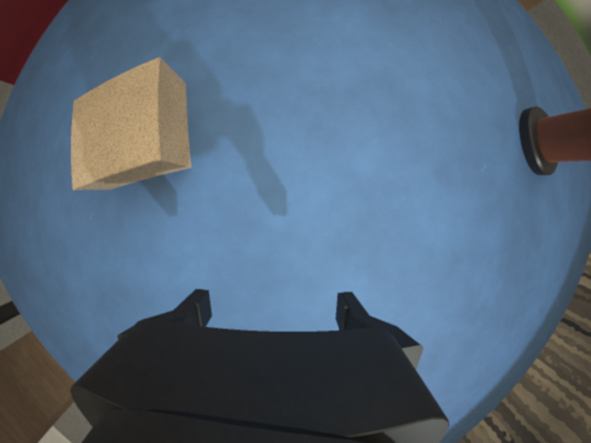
(1) Ranking the spot at (209, 117) and the box at (130, 128) by distance from the camera, which comes out farther?
A. the box at (130, 128) B. the spot at (209, 117)
Solution: B
(2) the camera and the spot at (338, 169) less than 9 cm apart?
A. No B. Yes
Solution: A
(3) Guess how far the spot at (322, 61) is from the lens.
A. 7.7 cm B. 3.5 cm C. 16.8 cm
Solution: C
(4) Which is the far one, the spot at (79, 127) or the spot at (524, 109)?
A. the spot at (79, 127) B. the spot at (524, 109)
Solution: B
(5) How far is the box at (130, 128) to the spot at (322, 61)?
A. 9.5 cm B. 3.3 cm C. 16.0 cm D. 5.6 cm
Solution: C
(6) What's the distance from my viewpoint to the spot at (250, 184)?
A. 18.0 cm B. 41.8 cm C. 27.4 cm
Solution: A
(7) If you measured straight from the spot at (79, 127) to the spot at (413, 305) with a ruler, what would you get?
A. 19.5 cm B. 6.9 cm C. 32.9 cm D. 11.6 cm
Solution: C
(8) What's the distance from my viewpoint to the spot at (413, 305)?
A. 5.2 cm B. 10.2 cm C. 19.7 cm D. 2.7 cm
Solution: C
